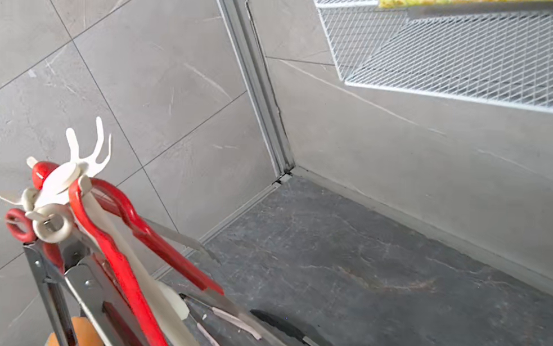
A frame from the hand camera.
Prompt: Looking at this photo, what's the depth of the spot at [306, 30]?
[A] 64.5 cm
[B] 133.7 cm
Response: A

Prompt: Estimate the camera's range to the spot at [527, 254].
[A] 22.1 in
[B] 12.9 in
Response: A

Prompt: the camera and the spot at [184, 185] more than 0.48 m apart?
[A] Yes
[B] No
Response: A

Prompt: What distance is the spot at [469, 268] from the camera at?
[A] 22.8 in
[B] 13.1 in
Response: A

